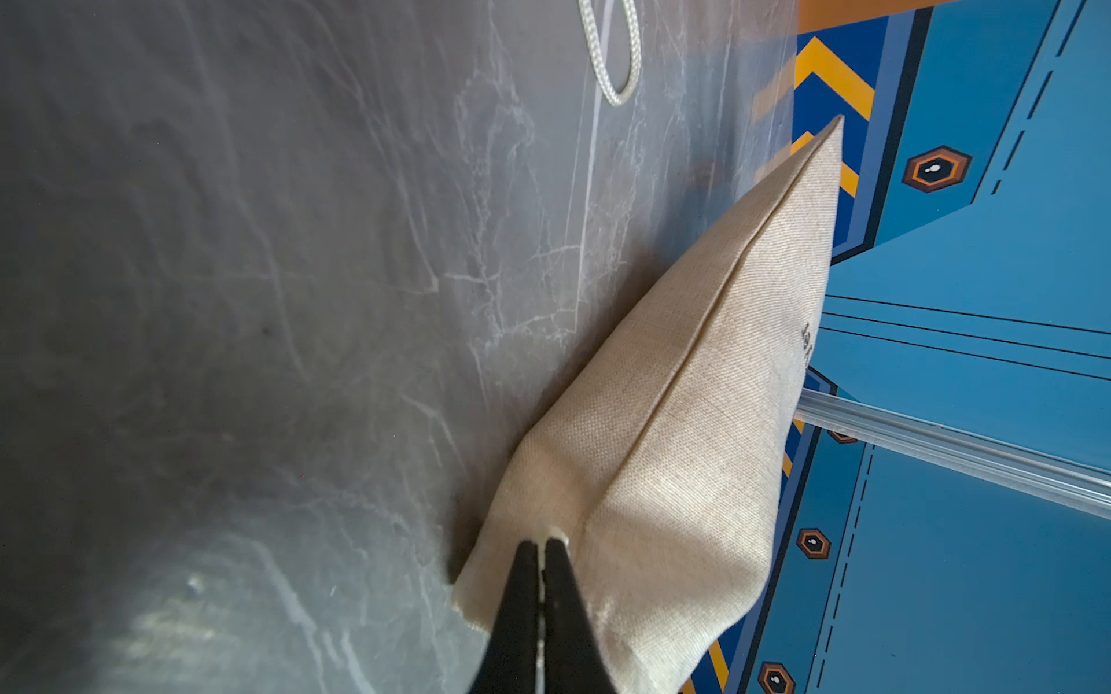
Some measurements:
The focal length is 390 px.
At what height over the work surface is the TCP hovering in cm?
about 4.1 centimeters
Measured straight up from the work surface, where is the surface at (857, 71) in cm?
about 3.5 centimeters
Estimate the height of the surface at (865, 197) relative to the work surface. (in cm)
about 6.0 centimeters
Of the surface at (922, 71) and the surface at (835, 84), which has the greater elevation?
the surface at (922, 71)
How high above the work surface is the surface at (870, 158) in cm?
about 5.6 centimeters
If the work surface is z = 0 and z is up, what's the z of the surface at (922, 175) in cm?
about 9.9 centimeters
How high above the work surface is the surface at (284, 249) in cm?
about 0.0 centimeters
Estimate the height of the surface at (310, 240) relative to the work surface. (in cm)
about 0.0 centimeters
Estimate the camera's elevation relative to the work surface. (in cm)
about 8.7 centimeters
